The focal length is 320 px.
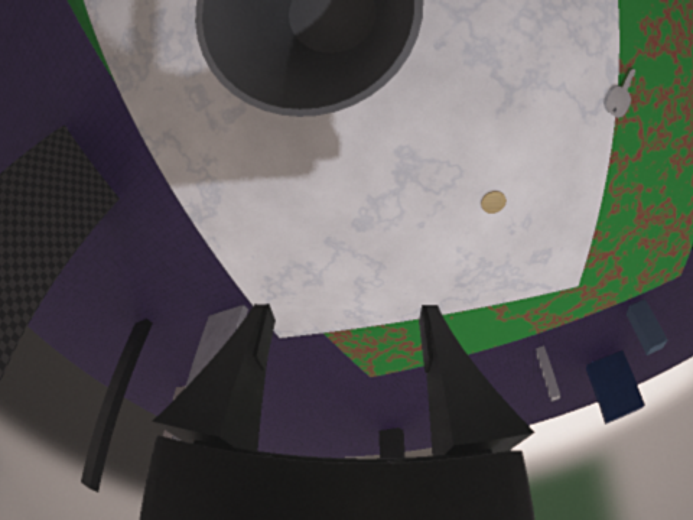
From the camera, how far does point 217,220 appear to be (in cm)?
26.0

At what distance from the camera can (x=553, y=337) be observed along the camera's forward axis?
1.745 m

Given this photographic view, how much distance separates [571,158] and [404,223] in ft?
0.482

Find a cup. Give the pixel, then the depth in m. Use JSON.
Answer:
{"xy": [306, 49], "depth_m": 0.156}

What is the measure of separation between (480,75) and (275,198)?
0.173 metres

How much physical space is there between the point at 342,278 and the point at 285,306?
80mm

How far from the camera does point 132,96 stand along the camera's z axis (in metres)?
0.181

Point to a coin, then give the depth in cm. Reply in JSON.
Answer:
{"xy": [493, 202], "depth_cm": 22.8}

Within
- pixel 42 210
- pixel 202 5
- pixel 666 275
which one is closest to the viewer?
pixel 202 5

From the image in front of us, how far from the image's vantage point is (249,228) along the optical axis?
264 millimetres

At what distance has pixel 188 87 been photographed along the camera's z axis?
180 mm

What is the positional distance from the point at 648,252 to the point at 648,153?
144 mm

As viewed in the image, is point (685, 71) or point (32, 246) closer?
point (685, 71)

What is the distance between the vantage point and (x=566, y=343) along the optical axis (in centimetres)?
180.3

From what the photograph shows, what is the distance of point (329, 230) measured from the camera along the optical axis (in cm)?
26.1

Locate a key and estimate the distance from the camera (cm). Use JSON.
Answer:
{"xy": [620, 97], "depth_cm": 14.7}

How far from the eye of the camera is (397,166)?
0.217 m

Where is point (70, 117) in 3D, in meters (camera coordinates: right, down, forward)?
(-1.196, -0.587, 0.892)

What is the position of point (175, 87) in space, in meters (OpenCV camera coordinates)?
(-0.124, -0.120, 0.179)

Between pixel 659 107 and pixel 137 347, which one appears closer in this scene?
pixel 659 107
